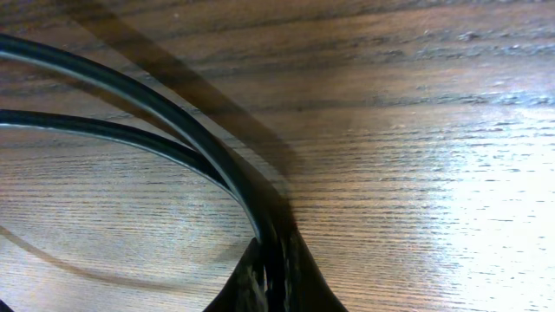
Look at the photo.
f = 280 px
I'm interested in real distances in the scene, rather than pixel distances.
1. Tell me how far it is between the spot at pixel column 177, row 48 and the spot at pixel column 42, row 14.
~4.2 centimetres
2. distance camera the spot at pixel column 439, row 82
~6.4 centimetres
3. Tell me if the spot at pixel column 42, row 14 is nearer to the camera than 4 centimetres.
no
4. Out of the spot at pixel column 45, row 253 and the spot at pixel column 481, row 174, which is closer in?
the spot at pixel column 481, row 174
